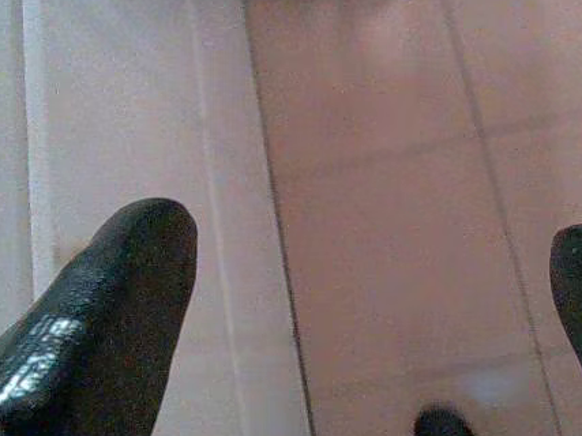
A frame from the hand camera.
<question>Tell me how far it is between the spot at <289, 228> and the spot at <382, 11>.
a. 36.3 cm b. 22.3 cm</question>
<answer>a</answer>
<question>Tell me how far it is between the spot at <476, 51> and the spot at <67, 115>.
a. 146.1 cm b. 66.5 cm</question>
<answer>b</answer>
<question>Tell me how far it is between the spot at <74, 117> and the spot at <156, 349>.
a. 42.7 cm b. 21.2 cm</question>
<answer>b</answer>
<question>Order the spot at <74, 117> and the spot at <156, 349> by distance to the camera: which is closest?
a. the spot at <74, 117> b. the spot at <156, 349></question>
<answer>b</answer>
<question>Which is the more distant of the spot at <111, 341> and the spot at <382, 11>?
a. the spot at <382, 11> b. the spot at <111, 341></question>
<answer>a</answer>
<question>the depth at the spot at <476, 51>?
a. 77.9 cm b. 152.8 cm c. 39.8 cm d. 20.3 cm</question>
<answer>a</answer>
